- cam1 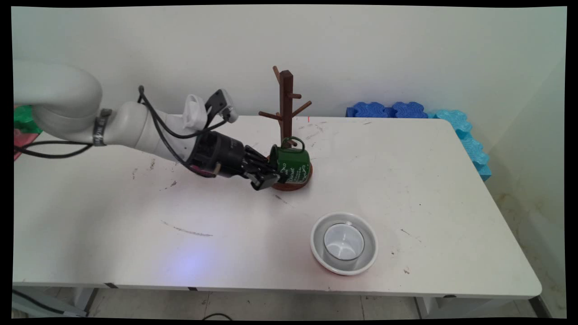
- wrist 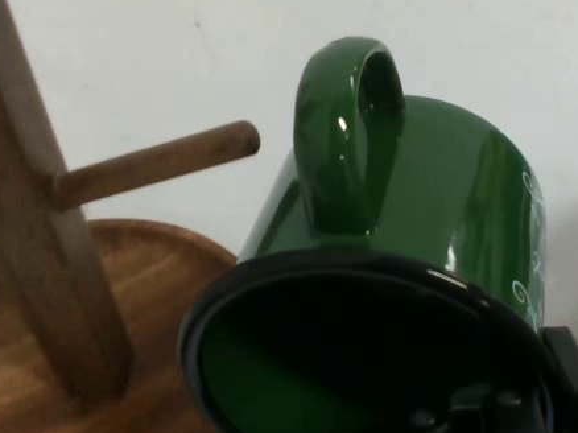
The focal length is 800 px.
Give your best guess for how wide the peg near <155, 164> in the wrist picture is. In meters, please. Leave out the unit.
0.010
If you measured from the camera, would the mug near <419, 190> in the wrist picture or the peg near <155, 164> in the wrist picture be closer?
mug
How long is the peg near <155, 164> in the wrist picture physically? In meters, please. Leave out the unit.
0.067
